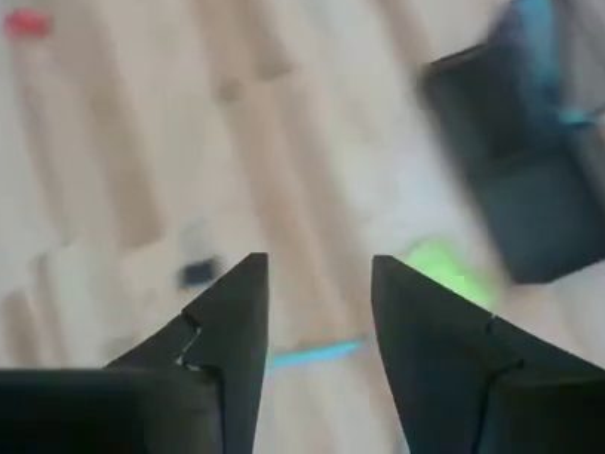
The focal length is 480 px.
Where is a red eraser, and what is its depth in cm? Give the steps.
Position in the image: (25, 22)
Edges: (5, 22), (51, 22)
Size in the image = 51 - 5 = 46 px
Real size ≈ 5.0 cm
Distance = focal length * real size / size in the image = 480 * 5.0 / 46 = 52.2 cm
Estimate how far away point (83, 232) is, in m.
0.462
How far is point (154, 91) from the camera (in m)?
0.482
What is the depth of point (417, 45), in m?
0.465
